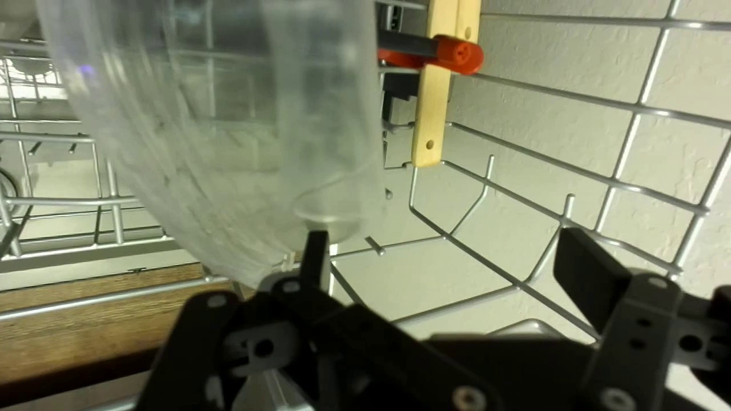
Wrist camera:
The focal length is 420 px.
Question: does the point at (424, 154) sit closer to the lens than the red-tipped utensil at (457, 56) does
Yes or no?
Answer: no

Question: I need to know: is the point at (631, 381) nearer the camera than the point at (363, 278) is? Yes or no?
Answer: yes

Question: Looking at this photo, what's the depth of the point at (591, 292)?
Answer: 137 millimeters

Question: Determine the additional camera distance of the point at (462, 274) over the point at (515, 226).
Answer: 123 millimeters

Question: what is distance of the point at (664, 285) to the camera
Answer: 115 millimeters

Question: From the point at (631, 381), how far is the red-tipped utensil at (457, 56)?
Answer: 153 millimeters

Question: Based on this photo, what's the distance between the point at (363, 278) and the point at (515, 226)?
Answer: 410 millimeters

